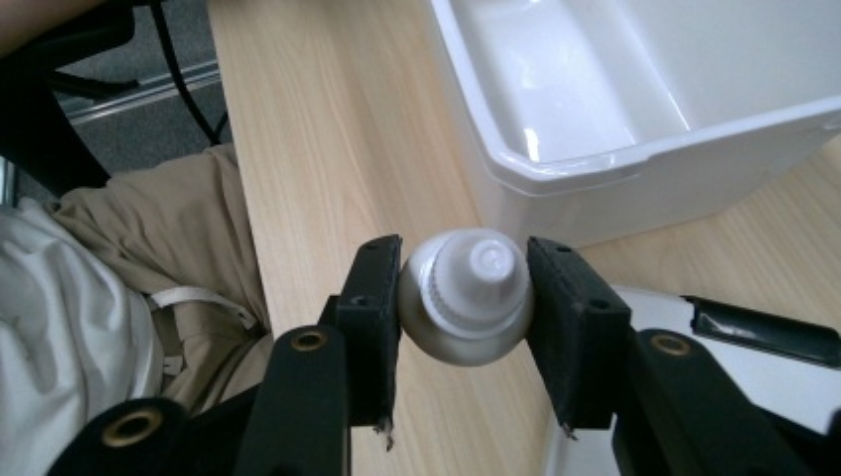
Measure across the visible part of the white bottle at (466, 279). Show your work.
Actual size ≈ 2.9 cm
Edge pixels: (466, 229), (466, 365)
Size in pixels = 365 − 229 = 136 px
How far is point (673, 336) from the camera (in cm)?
7.0
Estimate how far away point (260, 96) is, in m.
0.34
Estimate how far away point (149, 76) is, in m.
1.21
